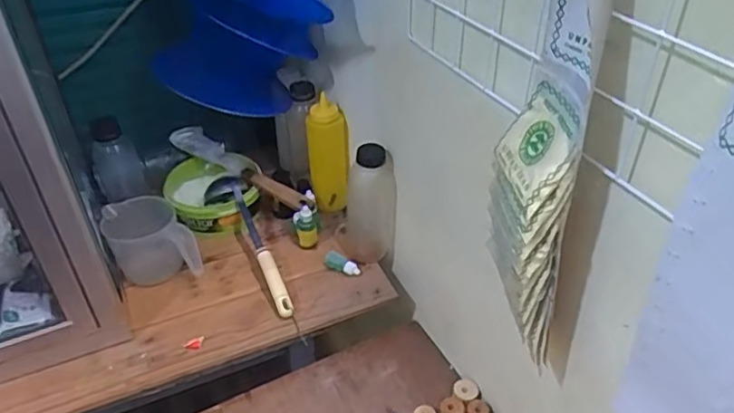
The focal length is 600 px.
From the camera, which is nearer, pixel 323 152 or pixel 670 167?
pixel 670 167

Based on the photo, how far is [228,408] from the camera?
83.3 centimetres

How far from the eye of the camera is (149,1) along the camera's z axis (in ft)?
2.965

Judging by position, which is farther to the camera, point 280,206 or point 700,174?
point 280,206

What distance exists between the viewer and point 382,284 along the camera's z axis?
0.888 metres

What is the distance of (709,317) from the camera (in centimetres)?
41.4

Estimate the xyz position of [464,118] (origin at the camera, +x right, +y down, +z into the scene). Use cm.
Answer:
(13.2, -11.9, 81.5)

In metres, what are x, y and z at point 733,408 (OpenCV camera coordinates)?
(0.259, 0.143, 0.426)

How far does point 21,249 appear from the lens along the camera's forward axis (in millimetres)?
783

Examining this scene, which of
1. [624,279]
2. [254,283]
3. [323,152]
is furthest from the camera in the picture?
[323,152]

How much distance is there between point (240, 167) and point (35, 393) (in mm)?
434

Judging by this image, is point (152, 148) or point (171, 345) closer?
point (171, 345)

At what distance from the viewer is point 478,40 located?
0.616m

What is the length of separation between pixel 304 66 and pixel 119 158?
32.9 centimetres

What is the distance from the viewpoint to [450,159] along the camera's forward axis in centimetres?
86.6

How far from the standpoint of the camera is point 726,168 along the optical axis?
0.368 metres

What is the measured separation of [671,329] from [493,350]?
413 millimetres

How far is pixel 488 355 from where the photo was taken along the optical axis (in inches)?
33.41

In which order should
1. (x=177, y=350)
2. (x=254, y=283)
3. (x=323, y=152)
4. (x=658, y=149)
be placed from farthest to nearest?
(x=323, y=152)
(x=254, y=283)
(x=177, y=350)
(x=658, y=149)

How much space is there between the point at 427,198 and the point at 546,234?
0.442 m

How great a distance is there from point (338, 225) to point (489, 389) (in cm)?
35.5

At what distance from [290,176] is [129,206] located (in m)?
0.308

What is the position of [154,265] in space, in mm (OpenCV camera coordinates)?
(-319, 89, 906)
